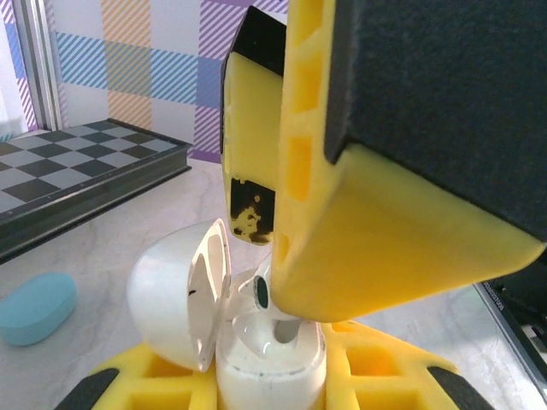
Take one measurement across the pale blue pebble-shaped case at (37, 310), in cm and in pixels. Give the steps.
Real size: about 4.6 cm
Edge pixels: (20, 286), (53, 332)
Size in pixels = sqrt((53 - 20)^2 + (332 - 286)^2) = 57 px
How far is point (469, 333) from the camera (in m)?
0.326
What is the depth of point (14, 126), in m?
0.610
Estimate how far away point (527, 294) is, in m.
0.350
